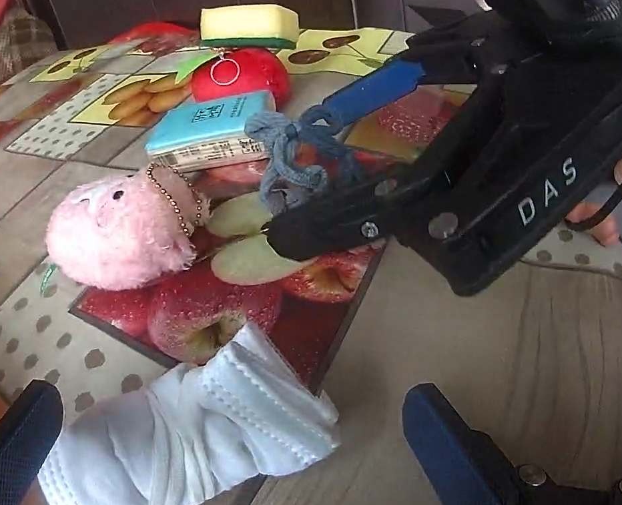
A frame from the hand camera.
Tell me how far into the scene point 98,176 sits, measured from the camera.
26 centimetres

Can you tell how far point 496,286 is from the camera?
16 centimetres

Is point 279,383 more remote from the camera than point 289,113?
no

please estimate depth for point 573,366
13 centimetres

